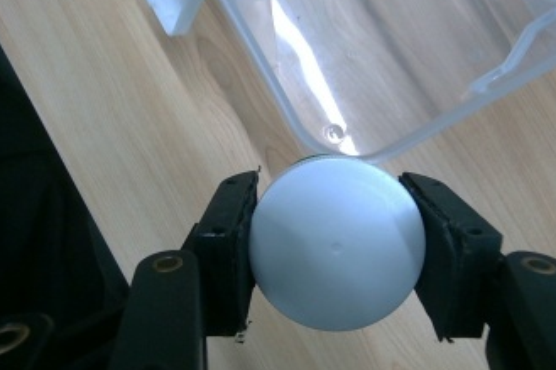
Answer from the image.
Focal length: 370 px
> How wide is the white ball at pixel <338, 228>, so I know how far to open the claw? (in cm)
Around 4 centimeters
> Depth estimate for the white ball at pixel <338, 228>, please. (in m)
Around 0.08 meters
